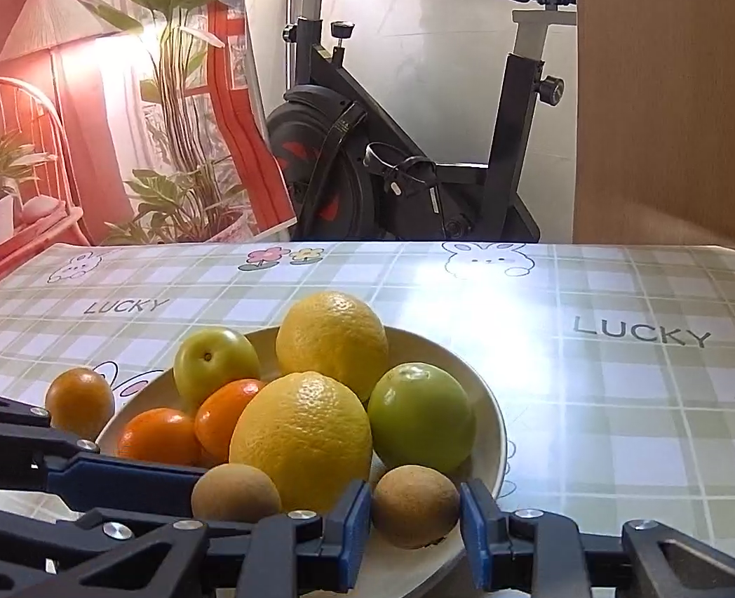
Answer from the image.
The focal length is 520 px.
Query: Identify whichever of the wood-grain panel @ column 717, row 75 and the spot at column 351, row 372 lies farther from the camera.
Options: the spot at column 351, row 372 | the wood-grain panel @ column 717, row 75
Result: the wood-grain panel @ column 717, row 75
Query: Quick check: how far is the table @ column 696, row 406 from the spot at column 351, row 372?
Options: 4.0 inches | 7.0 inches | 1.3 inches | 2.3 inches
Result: 7.0 inches
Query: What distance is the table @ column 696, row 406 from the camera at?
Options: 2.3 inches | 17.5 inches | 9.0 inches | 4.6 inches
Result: 9.0 inches
